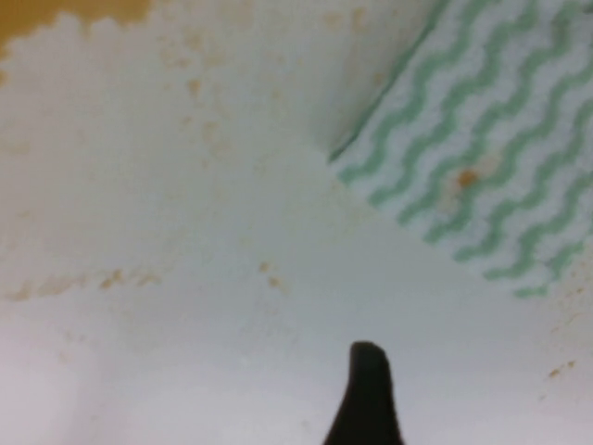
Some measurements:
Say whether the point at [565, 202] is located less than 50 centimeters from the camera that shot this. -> Yes
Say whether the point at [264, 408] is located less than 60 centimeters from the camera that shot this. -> Yes
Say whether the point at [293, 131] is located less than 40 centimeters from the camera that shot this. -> Yes
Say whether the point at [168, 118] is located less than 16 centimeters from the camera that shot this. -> No
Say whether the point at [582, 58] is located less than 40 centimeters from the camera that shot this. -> Yes
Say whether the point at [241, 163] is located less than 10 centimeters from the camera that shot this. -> No
